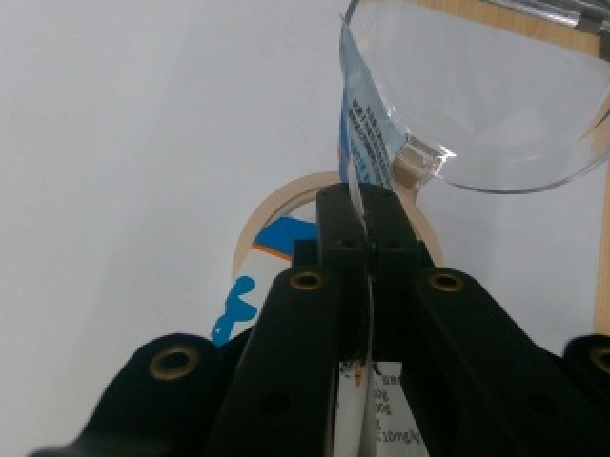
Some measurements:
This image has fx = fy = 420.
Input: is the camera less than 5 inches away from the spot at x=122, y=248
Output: no
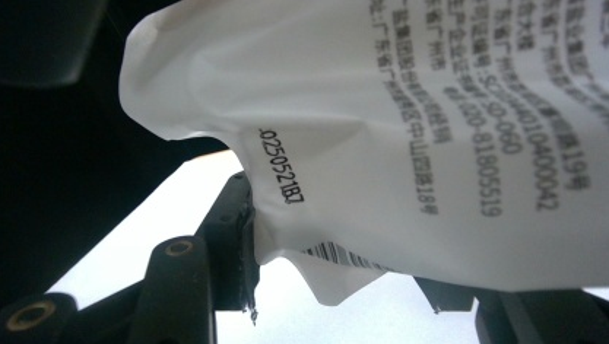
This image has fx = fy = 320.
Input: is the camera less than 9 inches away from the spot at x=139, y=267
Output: no
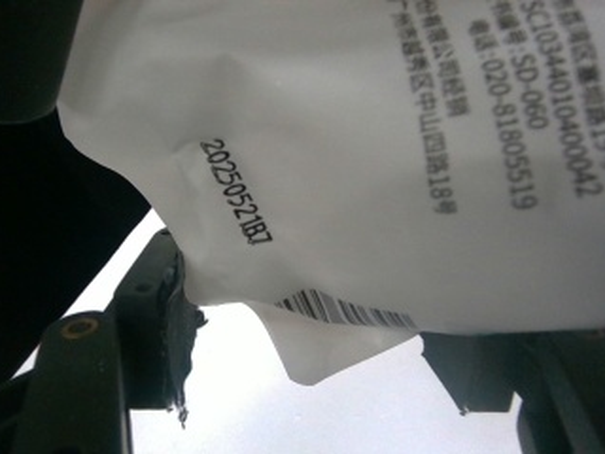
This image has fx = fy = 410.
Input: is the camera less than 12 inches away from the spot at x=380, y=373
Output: yes
